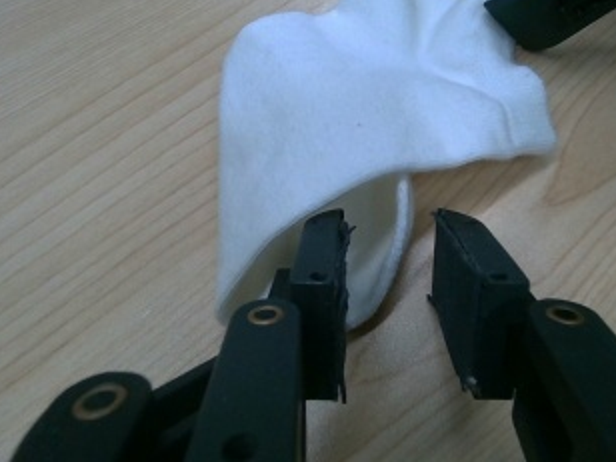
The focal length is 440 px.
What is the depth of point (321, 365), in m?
0.073
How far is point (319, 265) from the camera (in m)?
0.075
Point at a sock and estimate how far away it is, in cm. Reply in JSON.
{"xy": [363, 103], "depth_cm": 9.8}
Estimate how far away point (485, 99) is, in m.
0.115
